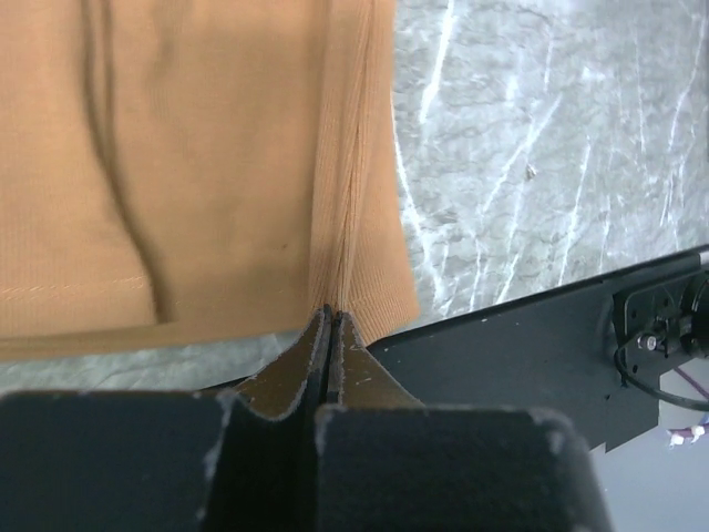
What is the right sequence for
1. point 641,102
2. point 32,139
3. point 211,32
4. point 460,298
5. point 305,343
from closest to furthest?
1. point 305,343
2. point 32,139
3. point 211,32
4. point 460,298
5. point 641,102

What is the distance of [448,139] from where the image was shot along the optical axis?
22.5cm

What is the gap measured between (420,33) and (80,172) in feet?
0.54

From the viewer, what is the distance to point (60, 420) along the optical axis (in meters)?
0.03

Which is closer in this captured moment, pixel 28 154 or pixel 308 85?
pixel 28 154

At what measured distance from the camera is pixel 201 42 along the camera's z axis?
0.538 feet

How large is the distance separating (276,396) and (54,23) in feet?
0.50

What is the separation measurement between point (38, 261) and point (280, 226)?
8.7 centimetres

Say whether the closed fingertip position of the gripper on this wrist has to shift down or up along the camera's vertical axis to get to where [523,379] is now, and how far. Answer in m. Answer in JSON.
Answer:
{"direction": "down", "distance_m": 0.050}

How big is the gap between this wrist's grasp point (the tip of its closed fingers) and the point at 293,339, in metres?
0.05

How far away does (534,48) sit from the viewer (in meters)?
0.25

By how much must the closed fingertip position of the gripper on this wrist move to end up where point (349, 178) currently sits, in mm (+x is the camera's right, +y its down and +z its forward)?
(5, -53, 21)

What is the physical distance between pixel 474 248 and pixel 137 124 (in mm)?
172

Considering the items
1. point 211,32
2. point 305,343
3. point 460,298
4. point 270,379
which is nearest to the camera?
point 270,379

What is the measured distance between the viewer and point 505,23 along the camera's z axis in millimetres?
237

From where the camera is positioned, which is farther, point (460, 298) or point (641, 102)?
point (641, 102)

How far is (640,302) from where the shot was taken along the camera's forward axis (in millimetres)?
300

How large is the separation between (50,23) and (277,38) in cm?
7.8

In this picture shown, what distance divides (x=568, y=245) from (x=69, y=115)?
27.1cm

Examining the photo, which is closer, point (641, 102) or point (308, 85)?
point (308, 85)

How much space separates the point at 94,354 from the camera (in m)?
0.16

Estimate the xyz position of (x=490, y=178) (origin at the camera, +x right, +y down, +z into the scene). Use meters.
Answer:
(0.076, -0.050, 0.241)

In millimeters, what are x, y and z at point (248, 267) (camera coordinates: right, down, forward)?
(-43, -1, 179)

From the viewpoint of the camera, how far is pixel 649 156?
309 millimetres

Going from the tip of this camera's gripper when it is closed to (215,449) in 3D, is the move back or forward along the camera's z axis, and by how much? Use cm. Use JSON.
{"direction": "back", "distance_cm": 11.6}

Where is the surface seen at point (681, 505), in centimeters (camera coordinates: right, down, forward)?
(28.3, 20.4, 37.0)

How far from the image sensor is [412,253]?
221 mm
